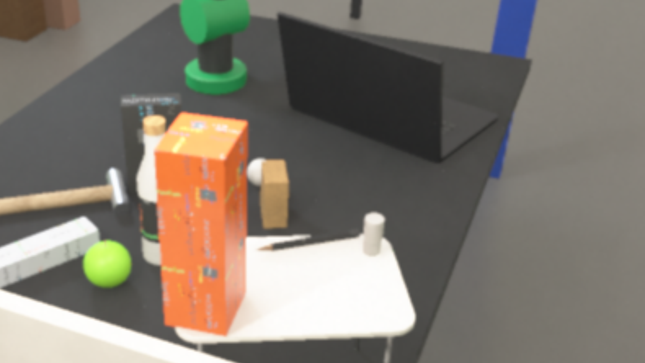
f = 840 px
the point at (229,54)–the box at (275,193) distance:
0.54 metres
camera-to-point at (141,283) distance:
1.22 metres
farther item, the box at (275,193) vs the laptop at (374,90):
The laptop
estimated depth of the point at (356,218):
1.40 metres
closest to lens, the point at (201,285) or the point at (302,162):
The point at (201,285)
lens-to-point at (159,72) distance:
1.86 metres
